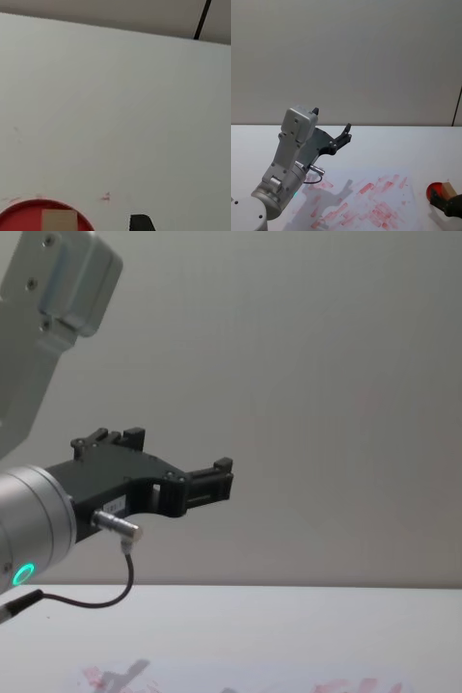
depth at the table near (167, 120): 31 cm.
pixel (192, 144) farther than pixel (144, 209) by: 5 cm.
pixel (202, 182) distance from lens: 27 cm.
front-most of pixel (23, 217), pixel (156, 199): Pixel (23, 217).
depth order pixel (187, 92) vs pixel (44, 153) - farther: Pixel (187, 92).
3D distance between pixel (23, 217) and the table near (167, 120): 14 cm.
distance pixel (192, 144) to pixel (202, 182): 3 cm.
